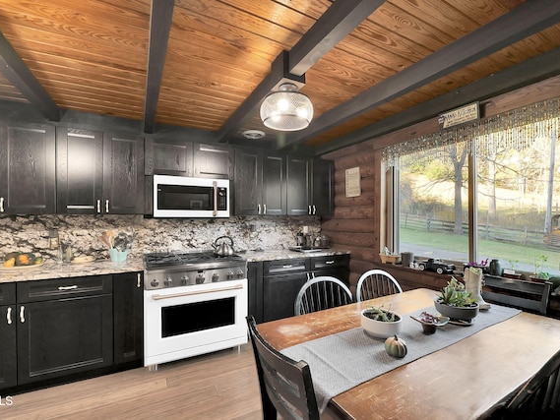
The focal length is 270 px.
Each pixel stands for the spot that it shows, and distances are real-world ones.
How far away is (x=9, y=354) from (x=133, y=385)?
0.93 meters

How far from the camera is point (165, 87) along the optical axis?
6.93ft

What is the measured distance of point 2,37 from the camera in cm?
145

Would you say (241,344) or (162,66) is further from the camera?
(241,344)

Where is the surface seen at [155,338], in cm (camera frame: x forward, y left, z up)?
(239, 111, -114)

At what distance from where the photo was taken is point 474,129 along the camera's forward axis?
2.23 meters

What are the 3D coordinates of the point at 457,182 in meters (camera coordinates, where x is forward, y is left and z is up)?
(2.60, -1.68, 0.26)

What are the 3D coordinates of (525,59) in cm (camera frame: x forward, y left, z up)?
(177, -158, 97)

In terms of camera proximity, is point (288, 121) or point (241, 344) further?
point (241, 344)

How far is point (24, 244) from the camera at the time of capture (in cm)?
256

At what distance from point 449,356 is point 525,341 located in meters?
0.47

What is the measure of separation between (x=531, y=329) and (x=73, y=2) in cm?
284

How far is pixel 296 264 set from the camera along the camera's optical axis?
327 cm

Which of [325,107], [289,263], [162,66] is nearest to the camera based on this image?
[162,66]

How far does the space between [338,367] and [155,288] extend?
1.92m

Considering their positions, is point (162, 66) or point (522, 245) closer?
point (162, 66)

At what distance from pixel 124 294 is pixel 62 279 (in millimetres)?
479

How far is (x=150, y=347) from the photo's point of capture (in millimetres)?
2369

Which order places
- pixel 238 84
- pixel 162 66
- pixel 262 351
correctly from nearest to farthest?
pixel 262 351 < pixel 162 66 < pixel 238 84

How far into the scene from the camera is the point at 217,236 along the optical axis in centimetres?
347

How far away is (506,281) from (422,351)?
1178 millimetres

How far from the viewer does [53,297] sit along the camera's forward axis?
215cm

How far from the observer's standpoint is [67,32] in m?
1.48
